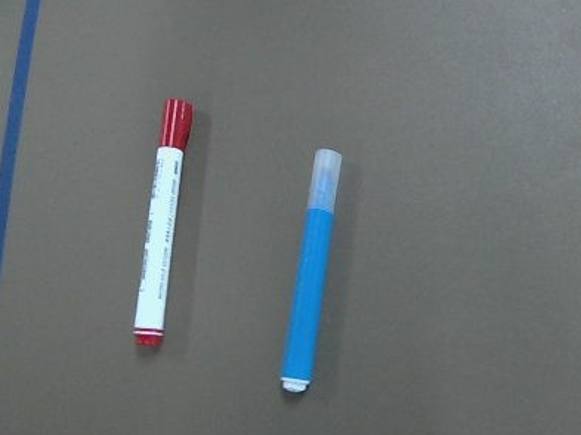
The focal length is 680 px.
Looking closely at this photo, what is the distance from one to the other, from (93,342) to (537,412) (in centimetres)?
24.6

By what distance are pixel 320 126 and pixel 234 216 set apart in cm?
7.4

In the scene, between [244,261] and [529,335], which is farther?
[244,261]

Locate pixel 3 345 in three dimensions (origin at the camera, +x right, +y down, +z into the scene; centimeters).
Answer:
(-16.6, 7.4, 41.3)

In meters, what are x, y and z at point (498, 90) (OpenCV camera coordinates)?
(0.121, -0.074, 0.387)

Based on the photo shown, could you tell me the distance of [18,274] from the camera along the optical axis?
42.3 cm

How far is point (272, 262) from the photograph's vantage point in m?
0.391

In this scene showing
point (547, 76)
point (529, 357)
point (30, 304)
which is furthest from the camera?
point (30, 304)

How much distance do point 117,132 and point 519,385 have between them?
0.279 meters

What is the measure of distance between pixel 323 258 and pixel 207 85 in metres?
0.136

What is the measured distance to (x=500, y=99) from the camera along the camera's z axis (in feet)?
1.266

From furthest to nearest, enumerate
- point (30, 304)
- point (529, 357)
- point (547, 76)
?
point (30, 304) → point (547, 76) → point (529, 357)

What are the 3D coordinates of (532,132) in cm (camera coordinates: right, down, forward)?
(13.7, -4.8, 37.7)

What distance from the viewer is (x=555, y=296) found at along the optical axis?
35.2 centimetres

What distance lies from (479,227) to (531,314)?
0.054 m

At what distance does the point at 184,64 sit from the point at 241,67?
3.8cm

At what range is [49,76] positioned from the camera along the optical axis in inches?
17.89

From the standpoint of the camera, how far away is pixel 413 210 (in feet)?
1.248

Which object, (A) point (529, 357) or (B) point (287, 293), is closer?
(A) point (529, 357)

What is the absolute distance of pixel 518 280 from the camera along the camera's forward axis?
0.358 m

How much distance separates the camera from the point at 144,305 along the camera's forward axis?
38.6cm

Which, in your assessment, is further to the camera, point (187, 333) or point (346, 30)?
point (346, 30)

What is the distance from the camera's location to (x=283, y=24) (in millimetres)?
428
